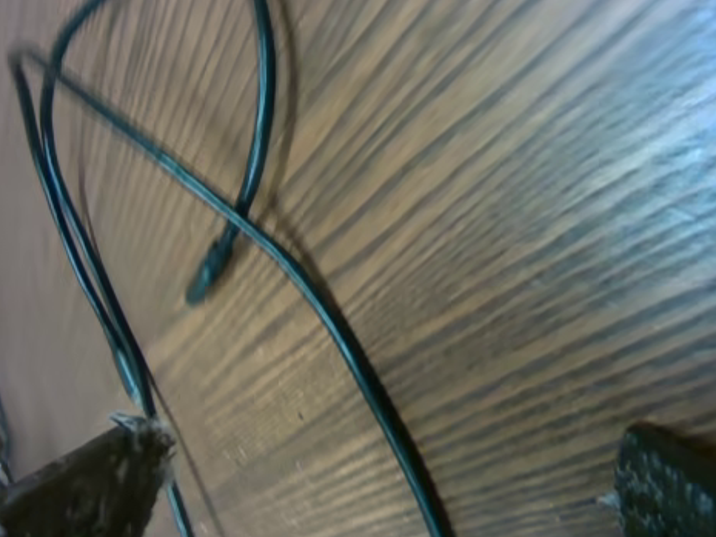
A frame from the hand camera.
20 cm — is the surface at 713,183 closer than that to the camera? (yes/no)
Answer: Yes
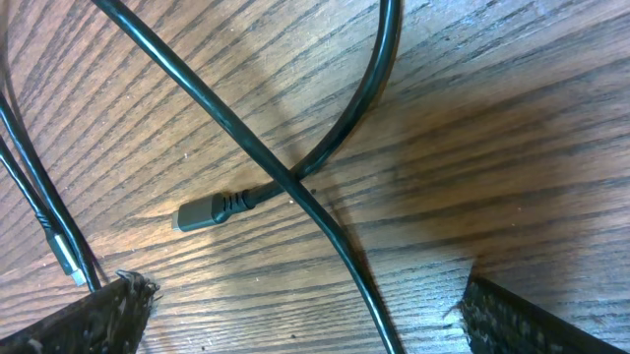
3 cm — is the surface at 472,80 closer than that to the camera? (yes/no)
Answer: No
